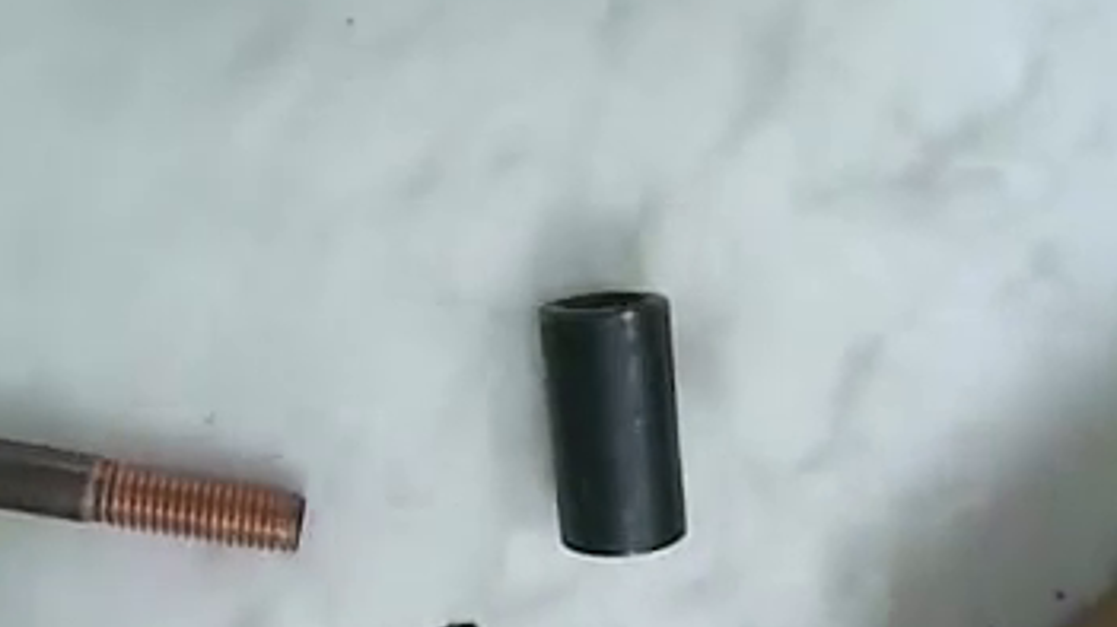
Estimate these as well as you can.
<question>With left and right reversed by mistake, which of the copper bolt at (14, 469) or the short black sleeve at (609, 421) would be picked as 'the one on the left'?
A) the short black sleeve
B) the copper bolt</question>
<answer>A</answer>
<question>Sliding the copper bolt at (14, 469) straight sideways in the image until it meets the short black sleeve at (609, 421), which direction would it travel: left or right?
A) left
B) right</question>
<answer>B</answer>
